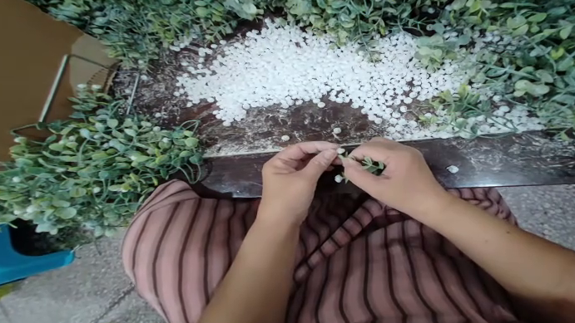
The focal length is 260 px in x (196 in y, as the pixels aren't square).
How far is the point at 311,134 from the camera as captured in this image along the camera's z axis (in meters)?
0.33

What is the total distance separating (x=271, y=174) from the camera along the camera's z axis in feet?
0.88

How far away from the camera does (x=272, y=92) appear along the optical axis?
13.65 inches

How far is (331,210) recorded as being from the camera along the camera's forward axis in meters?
0.44

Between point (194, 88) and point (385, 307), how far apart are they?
0.41 meters

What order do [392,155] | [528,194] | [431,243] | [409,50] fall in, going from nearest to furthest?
[392,155] → [409,50] → [431,243] → [528,194]

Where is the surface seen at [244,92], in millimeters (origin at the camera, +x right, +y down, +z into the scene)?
(-58, -129, 360)

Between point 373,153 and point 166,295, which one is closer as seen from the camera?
point 373,153

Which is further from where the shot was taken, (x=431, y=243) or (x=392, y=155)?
(x=431, y=243)

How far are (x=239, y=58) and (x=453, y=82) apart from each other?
29.6cm

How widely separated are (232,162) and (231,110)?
0.309 feet

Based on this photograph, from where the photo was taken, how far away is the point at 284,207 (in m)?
0.25

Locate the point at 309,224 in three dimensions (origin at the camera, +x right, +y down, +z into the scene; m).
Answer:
(0.037, 0.123, 0.419)

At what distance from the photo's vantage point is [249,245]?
0.849 feet

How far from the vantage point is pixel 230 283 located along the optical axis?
25.4cm

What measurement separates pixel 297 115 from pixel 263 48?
0.15 meters

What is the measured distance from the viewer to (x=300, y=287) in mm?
311

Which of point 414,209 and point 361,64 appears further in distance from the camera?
point 361,64

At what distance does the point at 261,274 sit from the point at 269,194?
86mm

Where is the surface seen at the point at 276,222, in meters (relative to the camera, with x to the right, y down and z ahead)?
(-0.008, 0.070, 0.254)

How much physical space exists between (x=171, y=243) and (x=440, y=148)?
1.024 feet

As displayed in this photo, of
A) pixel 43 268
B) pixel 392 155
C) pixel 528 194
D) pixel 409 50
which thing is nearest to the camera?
pixel 392 155

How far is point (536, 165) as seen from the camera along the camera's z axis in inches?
9.13
